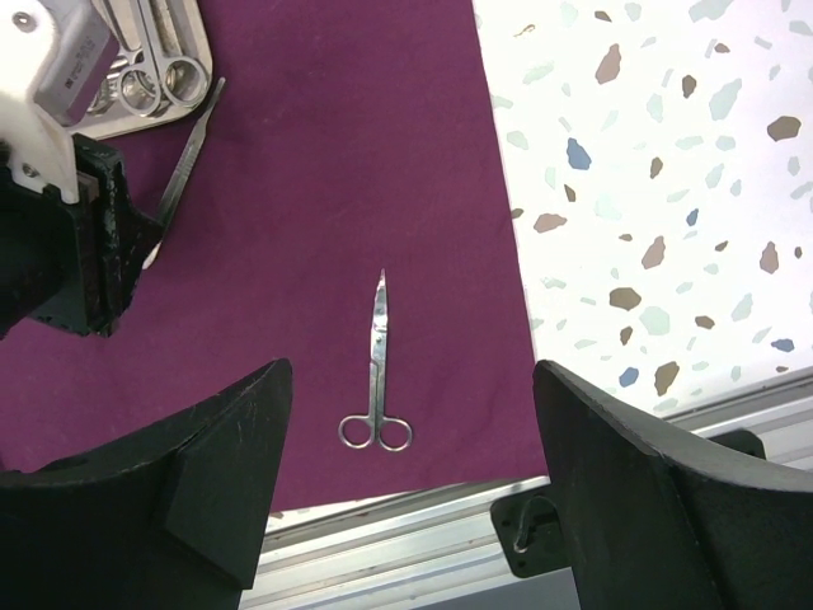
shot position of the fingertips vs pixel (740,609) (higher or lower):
Higher.
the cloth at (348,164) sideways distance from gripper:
Left: 4.2 cm.
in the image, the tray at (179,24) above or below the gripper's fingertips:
Above.
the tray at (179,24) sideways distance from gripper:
Left: 14.0 cm.
